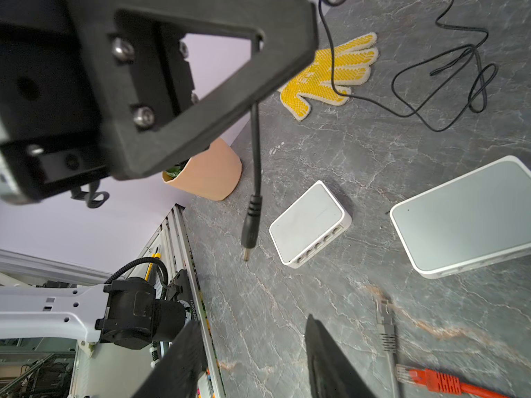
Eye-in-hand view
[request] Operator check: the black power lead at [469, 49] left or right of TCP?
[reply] Right
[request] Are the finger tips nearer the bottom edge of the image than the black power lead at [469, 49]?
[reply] Yes
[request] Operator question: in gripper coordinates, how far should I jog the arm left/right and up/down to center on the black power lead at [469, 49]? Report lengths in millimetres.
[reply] 258 millimetres to the right / 112 millimetres up
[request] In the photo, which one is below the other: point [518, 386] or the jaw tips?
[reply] Point [518, 386]
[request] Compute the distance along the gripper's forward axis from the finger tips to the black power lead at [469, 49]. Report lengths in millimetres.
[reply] 254 millimetres
